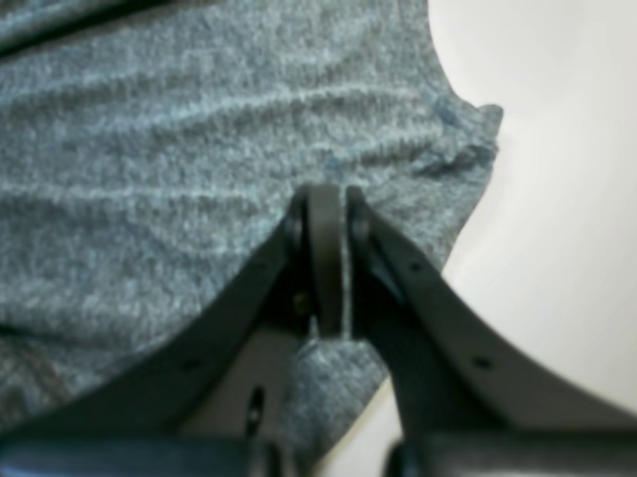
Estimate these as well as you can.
does the spot at pixel (95, 120) sit further than 0.4m away from the lens
Write 1 for yes and 0 for no. Answer: 0
i need the depth for the spot at pixel (196, 228)
Measure in meters. Answer: ~0.168m.
How far is the spot at pixel (269, 126) located from the spot at pixel (99, 144) (meters)? Answer: ~0.078m.
From where this photo was taken, how far away is the spot at pixel (210, 222) (meters)? Answer: ~0.169m.
Answer this for the image: the spot at pixel (99, 144) closer to the camera than the spot at pixel (69, 373)? Write 1 for yes and 0 for no. Answer: 0
Estimate the camera's range to the spot at pixel (269, 126). Measure in meters. Answer: ~0.182m.
What is the distance between the spot at pixel (95, 120) and the spot at pixel (210, 222), measured point to point (meters)? Answer: ~0.072m.
